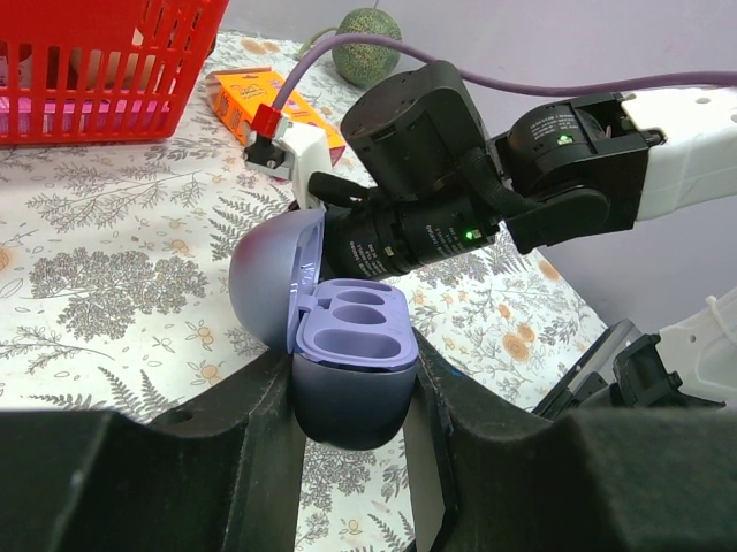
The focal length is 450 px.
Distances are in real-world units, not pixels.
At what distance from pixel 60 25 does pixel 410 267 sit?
313 millimetres

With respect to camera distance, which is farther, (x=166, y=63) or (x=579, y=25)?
(x=579, y=25)

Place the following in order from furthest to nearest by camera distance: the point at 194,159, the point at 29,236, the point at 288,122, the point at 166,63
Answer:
the point at 194,159, the point at 166,63, the point at 29,236, the point at 288,122

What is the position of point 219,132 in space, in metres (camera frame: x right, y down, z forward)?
(-0.171, -0.180, 0.549)

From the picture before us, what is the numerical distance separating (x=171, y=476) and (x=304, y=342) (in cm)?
4.7

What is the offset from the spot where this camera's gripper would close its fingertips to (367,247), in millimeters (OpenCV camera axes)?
(7, -40, 157)

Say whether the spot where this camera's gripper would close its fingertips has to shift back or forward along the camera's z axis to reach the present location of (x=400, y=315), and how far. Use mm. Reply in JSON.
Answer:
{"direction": "back", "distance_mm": 34}

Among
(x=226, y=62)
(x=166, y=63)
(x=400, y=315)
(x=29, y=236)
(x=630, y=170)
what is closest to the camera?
(x=400, y=315)

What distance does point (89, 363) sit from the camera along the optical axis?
321 millimetres

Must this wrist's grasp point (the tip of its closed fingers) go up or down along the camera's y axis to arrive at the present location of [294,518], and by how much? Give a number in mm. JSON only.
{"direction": "down", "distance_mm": 46}

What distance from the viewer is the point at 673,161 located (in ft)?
0.768

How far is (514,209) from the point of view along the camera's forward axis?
0.837ft

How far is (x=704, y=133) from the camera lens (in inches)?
9.05

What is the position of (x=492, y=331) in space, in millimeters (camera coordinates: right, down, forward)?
(165, 64, 561)

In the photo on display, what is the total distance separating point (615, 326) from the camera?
72.4 cm

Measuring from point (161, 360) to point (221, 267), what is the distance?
112 millimetres

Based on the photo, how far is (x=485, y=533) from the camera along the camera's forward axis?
0.061m

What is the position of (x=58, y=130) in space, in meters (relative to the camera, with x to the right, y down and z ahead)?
(-0.273, -0.136, 0.405)

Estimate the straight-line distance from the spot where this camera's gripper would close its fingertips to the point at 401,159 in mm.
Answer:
135

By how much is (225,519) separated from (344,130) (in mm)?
226

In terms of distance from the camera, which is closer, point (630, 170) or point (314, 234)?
point (314, 234)

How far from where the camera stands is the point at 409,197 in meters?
0.272

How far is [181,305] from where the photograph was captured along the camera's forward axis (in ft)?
1.262

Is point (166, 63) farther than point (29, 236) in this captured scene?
Yes

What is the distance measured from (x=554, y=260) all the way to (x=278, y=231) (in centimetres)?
77.2

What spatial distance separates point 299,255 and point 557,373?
1.808 feet

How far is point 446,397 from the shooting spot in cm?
8.6
